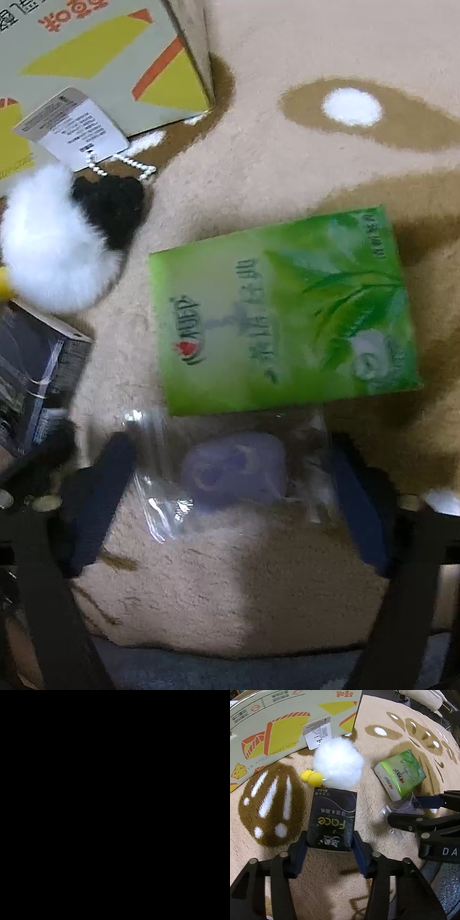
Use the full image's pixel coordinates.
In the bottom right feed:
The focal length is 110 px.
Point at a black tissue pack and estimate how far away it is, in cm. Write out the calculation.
Location: (332, 820)
Opposite edges: (328, 850), (336, 789)
Size in the image = √((336 - 328)² + (850 - 789)²) = 62 px
Real size ≈ 5.8 cm
Distance = focal length · real size / size in the image = 110 · 5.8 / 62 = 10.3 cm
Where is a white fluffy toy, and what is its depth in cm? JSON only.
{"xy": [337, 763], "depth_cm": 9.9}
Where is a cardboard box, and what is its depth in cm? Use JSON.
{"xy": [260, 737], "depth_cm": 8.5}
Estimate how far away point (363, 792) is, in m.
0.13
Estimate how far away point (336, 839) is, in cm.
9.6
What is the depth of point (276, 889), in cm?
4.2
